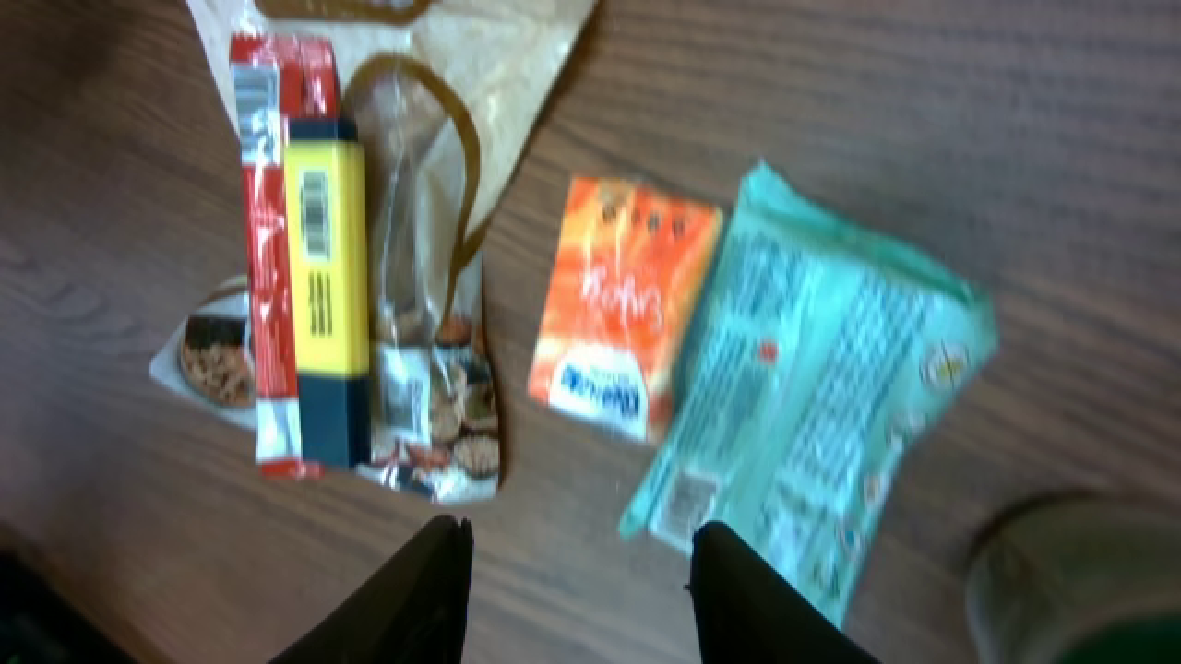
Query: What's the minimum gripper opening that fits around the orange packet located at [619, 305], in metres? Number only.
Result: 0.046
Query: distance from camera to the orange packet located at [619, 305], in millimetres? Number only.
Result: 185
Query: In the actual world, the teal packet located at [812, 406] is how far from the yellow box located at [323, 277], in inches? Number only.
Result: 6.1
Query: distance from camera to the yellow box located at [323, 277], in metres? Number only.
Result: 0.194
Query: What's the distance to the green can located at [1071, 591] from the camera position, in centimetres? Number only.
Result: 13.4
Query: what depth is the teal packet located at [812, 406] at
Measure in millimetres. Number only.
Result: 168
